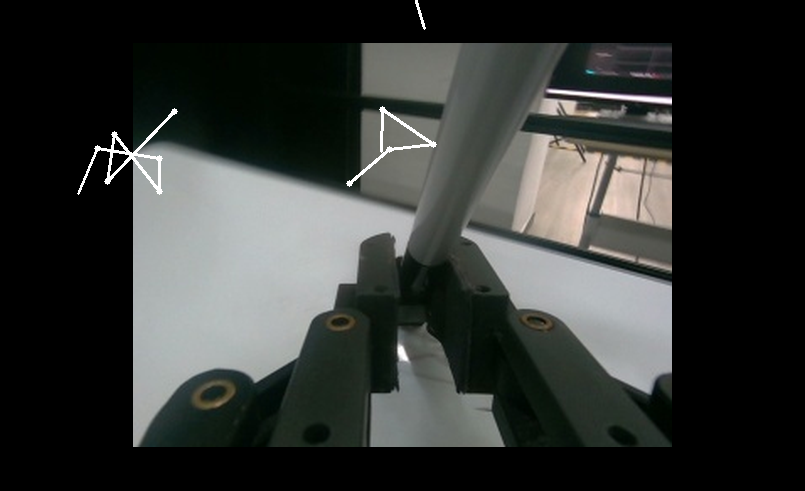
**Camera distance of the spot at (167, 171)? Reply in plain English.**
Roughly 195 mm.

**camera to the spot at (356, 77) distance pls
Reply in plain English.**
It's about 1386 mm away.

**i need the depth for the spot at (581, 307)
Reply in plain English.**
It's roughly 111 mm from the lens.

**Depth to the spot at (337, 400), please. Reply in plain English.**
That's 52 mm.

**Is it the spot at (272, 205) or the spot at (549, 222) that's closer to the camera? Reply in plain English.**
It looks like the spot at (272, 205) is nearer.

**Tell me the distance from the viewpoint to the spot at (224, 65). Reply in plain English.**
1067 mm.

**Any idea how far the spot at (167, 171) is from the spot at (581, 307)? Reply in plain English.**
roughly 210 mm

